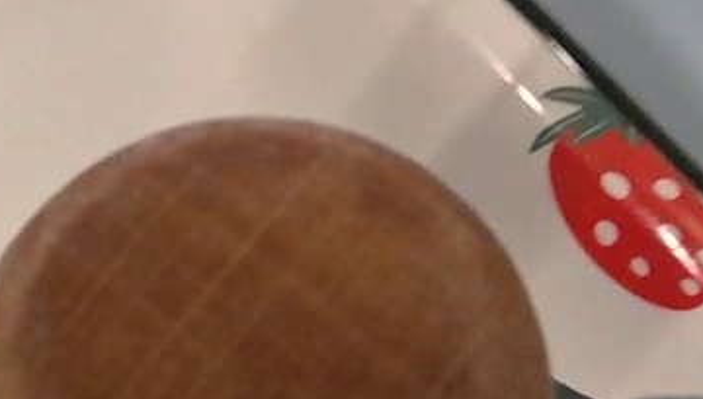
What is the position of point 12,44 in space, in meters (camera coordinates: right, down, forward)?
(-0.123, -0.056, 0.293)

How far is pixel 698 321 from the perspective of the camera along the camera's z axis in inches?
11.04

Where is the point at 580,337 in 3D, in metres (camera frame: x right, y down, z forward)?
(0.074, 0.044, 0.282)

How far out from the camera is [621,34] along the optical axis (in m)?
0.29

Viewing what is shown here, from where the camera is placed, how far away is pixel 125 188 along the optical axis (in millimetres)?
73

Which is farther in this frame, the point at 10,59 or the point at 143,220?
the point at 10,59

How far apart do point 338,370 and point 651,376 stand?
240 mm

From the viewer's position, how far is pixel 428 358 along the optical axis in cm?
6.6

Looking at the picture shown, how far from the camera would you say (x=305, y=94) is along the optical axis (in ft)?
0.95

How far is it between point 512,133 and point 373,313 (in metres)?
0.23

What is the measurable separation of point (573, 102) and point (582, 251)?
0.160 feet

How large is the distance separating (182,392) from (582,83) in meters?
0.24

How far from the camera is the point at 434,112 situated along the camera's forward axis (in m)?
0.29

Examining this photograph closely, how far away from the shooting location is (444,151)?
0.29m

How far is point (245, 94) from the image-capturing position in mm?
290

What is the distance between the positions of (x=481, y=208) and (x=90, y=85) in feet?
0.47

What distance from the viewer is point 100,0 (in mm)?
293

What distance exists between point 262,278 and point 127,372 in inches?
0.50

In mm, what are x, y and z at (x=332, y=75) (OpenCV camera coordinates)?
(-7, -43, 289)
